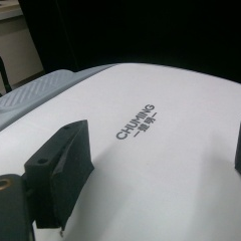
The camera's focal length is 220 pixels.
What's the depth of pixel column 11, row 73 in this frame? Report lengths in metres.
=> 1.69
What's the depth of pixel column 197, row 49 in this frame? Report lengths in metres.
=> 1.08
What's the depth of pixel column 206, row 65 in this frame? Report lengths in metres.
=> 1.10
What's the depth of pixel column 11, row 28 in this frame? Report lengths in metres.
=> 1.56
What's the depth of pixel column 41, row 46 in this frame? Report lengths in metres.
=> 1.39
